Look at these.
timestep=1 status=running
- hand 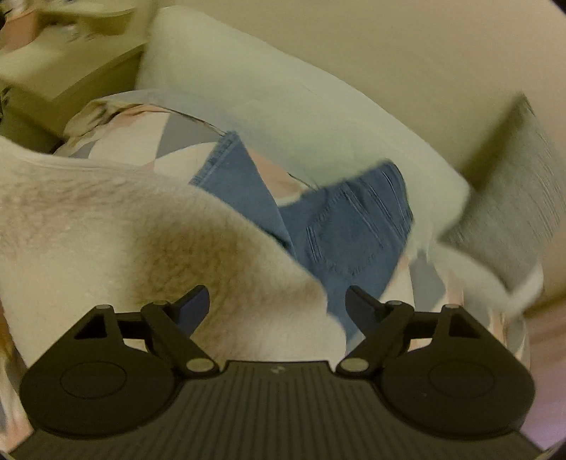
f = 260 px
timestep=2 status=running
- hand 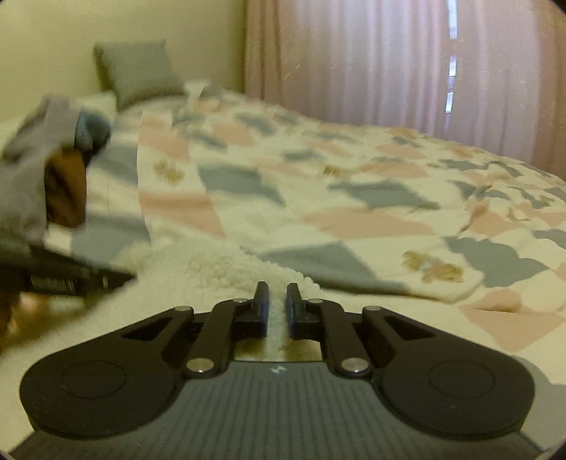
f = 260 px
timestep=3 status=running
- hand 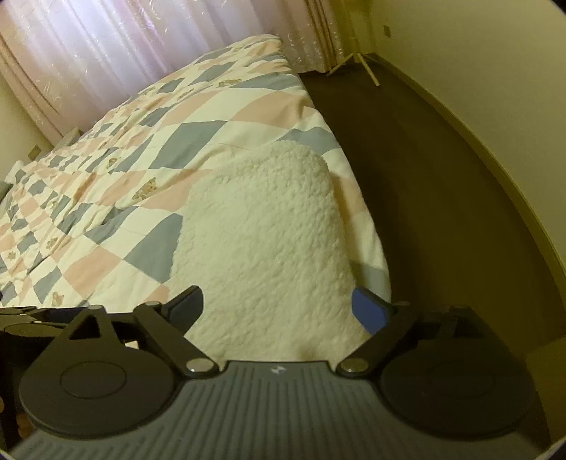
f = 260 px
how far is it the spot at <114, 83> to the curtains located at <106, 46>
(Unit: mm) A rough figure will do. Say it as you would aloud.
Three hundred forty-two millimetres
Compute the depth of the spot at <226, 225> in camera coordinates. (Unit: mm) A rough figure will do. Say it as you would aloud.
Three hundred sixteen millimetres
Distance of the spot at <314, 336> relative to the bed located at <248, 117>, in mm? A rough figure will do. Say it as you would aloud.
Four hundred sixty-seven millimetres
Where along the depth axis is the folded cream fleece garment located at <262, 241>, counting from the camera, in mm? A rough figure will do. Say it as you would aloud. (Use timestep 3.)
Two hundred seventy-four millimetres
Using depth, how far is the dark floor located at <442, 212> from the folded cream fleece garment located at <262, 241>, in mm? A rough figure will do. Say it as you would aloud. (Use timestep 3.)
Nine hundred thirty-seven millimetres
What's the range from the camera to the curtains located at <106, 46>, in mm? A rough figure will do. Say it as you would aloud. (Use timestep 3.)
One thousand three hundred twenty-one millimetres
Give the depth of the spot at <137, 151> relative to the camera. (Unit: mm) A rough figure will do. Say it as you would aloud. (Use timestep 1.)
Three hundred thirty-nine millimetres
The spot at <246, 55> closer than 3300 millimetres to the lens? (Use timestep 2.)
Yep
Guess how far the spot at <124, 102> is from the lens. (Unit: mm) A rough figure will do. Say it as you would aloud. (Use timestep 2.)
Eight hundred eighty-seven millimetres
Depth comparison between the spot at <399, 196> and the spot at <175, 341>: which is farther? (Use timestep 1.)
The spot at <399, 196>
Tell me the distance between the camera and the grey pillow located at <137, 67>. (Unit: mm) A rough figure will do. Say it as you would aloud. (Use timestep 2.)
Nine hundred twenty-two millimetres
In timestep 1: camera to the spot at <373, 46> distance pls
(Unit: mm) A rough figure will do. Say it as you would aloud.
Four hundred fifty-four millimetres
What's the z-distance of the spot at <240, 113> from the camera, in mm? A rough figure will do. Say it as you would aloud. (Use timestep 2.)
Eight hundred ninety-seven millimetres
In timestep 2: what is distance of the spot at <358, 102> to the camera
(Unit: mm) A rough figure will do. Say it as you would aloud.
One thousand five hundred eighty-six millimetres
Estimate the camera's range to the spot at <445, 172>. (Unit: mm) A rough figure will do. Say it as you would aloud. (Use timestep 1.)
Four hundred eighty-seven millimetres
